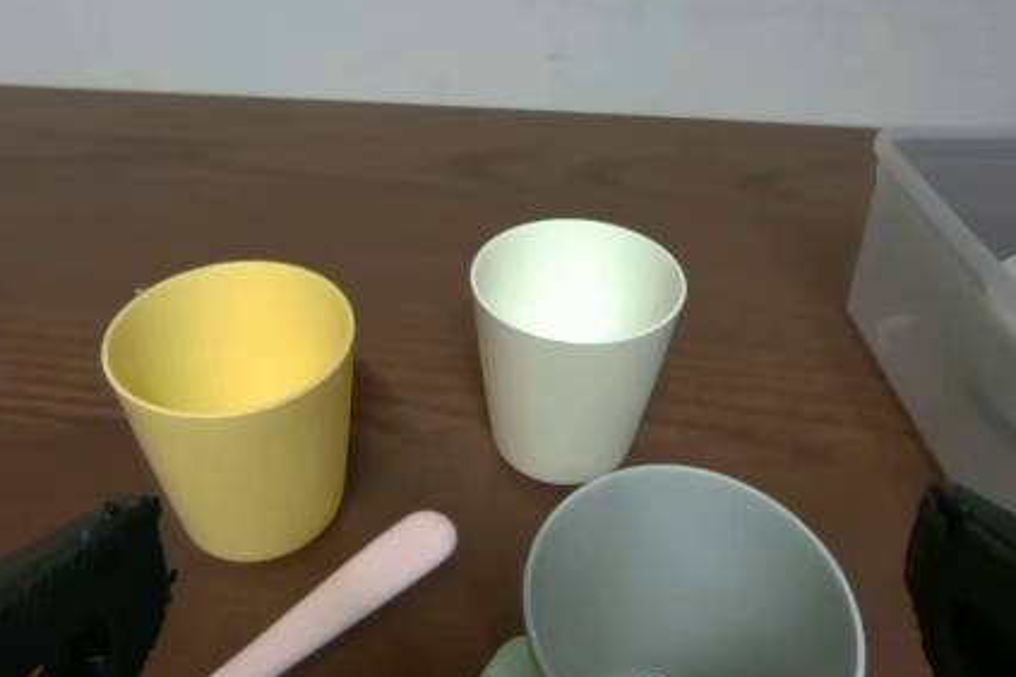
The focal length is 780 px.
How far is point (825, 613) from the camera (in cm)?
18.0
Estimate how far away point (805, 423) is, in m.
0.341
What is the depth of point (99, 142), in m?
0.528
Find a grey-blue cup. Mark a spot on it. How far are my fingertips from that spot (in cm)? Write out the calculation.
Where the fingertips would meet: at (514, 530), depth ≈ 9.5 cm
Grey-blue cup: at (685, 586), depth ≈ 21.9 cm
Forward = object depth − fingertip depth = 21.9 − 9.5 = 12.4 cm
Right of the fingertips ≈ 4.7 cm
Down from the fingertips ≈ 6.0 cm
Distance = √(forward² + right² + down²) = √(12.4² + 4.7² + 6.0²) = 14.6 cm
